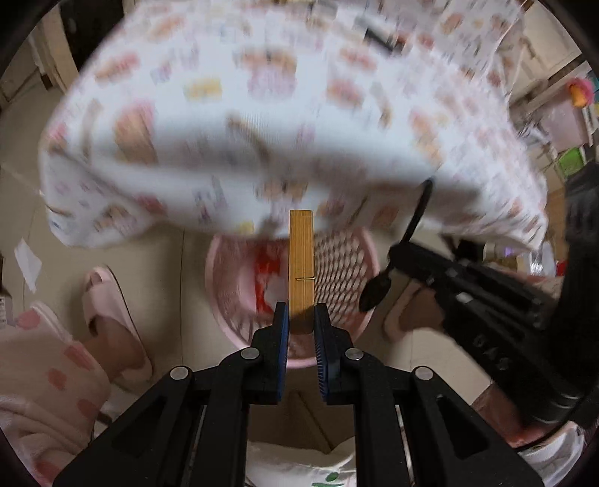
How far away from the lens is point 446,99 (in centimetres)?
15.1

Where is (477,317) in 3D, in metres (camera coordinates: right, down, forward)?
(0.072, 0.027, 0.068)

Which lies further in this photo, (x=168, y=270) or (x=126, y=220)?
(x=168, y=270)

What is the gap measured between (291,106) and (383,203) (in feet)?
0.405

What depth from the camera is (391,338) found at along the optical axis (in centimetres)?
53.0

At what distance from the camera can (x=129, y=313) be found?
39.8cm

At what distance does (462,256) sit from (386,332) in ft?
1.397

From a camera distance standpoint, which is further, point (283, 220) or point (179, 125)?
point (283, 220)

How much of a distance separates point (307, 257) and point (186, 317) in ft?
1.371

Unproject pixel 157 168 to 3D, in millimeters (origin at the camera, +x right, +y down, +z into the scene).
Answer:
(-77, -44, 103)

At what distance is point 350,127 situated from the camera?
10.1 cm

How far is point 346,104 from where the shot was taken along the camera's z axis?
10.5cm

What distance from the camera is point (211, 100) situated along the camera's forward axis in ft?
0.276

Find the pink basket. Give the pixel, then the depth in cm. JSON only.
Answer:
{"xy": [348, 259], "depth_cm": 38.0}

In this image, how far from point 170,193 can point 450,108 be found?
0.792 ft

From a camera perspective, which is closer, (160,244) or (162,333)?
(162,333)

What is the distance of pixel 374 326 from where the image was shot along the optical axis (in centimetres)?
53.9

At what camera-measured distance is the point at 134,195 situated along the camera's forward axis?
0.117m

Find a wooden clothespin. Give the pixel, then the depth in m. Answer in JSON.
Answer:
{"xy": [301, 270], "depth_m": 0.129}
